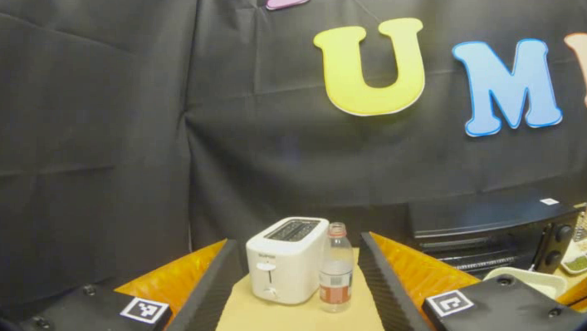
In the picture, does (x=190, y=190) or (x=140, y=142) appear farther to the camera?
(x=190, y=190)

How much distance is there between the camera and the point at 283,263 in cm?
49.4

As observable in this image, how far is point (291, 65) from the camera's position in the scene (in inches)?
34.45

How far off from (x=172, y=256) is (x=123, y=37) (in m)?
0.934

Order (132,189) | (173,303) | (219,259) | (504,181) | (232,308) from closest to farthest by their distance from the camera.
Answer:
(173,303) < (219,259) < (232,308) < (504,181) < (132,189)

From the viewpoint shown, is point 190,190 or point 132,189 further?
point 190,190

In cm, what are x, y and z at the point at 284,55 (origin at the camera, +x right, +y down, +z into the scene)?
(-3.3, -45.1, 88.7)

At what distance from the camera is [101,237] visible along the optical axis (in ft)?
2.124

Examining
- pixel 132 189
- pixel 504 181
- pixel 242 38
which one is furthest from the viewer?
pixel 242 38

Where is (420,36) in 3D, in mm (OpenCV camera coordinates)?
(432, -467, 713)

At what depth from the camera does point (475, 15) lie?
2.047ft

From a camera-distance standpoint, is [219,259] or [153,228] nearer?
[219,259]

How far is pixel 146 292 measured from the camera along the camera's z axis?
0.293 ft

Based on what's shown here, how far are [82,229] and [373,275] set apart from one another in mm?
826

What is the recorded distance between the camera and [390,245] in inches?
5.38

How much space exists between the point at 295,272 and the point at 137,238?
599 mm

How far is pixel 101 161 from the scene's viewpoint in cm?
66.5

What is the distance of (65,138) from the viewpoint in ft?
1.792

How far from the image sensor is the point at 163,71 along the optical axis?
2.853 feet

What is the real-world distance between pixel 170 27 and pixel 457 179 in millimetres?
1254

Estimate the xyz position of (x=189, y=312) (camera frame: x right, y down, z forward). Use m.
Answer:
(-0.037, 0.065, 0.081)

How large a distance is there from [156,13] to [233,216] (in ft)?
3.224

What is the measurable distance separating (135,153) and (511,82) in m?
1.274
